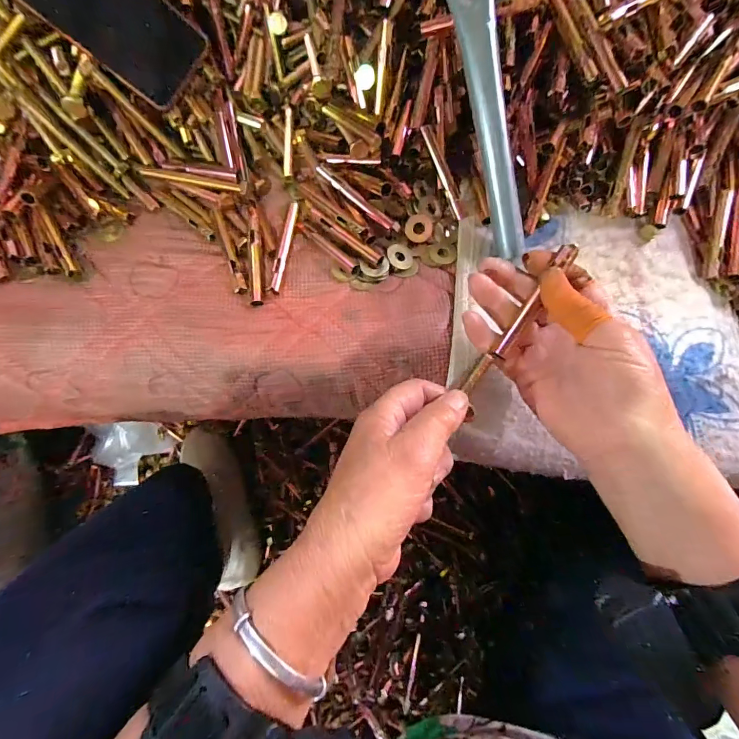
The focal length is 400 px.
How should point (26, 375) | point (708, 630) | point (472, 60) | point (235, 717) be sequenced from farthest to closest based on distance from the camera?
point (26, 375) > point (472, 60) > point (708, 630) > point (235, 717)

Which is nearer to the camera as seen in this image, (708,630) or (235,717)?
(235,717)

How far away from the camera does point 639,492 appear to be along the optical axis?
0.220 metres

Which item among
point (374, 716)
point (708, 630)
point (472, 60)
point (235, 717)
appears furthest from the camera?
point (374, 716)

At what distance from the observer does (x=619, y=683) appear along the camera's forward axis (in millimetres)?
406

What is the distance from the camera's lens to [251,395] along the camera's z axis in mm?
339

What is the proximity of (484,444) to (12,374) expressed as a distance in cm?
38.7

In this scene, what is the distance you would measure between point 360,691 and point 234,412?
0.364 m

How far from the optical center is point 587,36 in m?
0.295

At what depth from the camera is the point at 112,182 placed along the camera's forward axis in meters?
0.363

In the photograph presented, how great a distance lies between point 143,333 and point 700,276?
1.539ft

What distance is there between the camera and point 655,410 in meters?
0.211

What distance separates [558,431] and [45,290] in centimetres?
40.1

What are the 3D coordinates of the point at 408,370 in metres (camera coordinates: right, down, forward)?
(0.032, 0.000, 0.320)

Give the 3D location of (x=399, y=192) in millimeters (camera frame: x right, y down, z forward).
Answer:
(28, -163, 359)

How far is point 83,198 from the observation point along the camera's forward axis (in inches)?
13.61

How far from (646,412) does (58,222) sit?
18.00 inches

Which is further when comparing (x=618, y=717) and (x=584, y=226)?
(x=618, y=717)

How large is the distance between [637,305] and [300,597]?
0.327m

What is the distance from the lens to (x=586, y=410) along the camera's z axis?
22.9cm

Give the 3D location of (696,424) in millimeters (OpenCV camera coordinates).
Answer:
(246, 41, 302)

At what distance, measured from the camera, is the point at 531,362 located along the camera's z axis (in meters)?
0.261

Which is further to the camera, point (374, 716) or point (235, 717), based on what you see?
point (374, 716)
